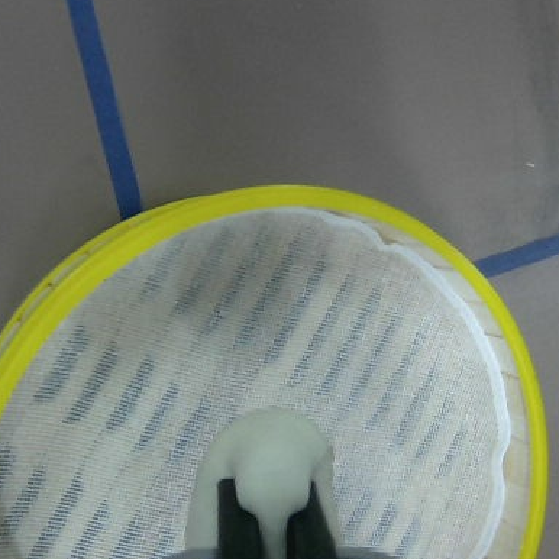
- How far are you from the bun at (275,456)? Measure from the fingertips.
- approximately 1.7 centimetres
